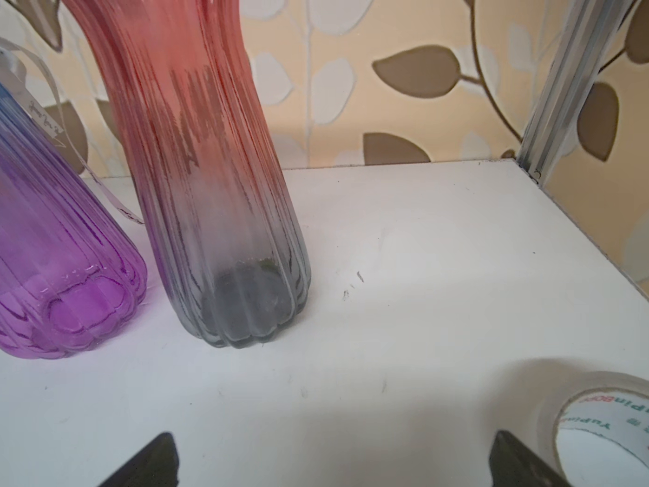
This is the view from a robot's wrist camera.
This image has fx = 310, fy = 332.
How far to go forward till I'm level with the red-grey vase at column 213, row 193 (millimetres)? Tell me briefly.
Something like 102 mm.
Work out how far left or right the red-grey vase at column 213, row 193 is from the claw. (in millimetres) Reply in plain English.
Roughly 60 mm to the left for the red-grey vase at column 213, row 193.
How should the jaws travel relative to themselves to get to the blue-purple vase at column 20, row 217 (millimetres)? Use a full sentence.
Move the gripper 173 mm to the left, 36 mm up and 105 mm forward.
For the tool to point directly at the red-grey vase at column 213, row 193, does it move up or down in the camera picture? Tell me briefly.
Up.
